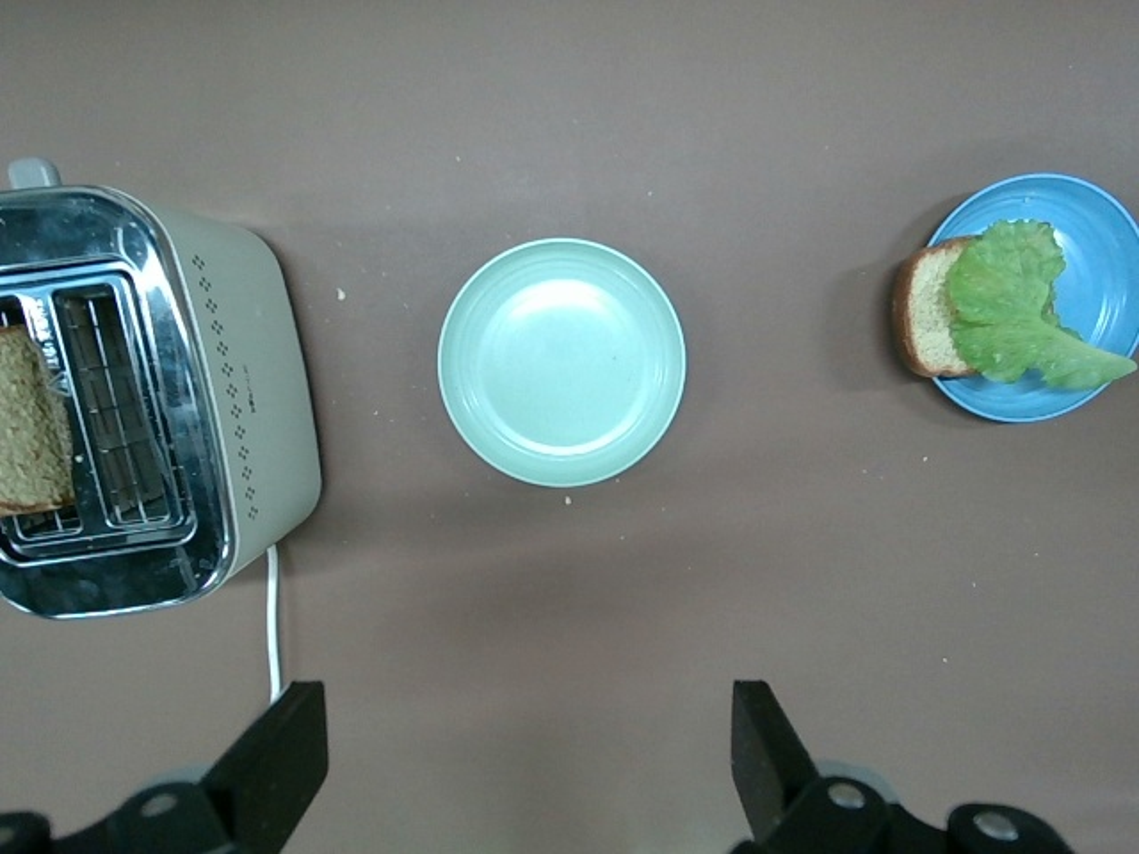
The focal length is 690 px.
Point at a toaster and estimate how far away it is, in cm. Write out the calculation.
Pixel: (155, 312)
Opposite edges: (160, 207), (160, 607)
Size in pixels = 607 - 207 = 400 px
Physical size: about 23.7 cm
Distance from the camera = focal length * physical size / size in pixels = 690 * 23.7 / 400 = 40.9 cm
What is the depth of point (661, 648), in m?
0.62
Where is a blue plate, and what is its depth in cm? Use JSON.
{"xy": [1097, 235], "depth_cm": 56.2}
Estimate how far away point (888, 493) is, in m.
0.60
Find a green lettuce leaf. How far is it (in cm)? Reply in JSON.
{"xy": [1006, 330], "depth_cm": 52.9}
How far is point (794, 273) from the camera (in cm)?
57.0
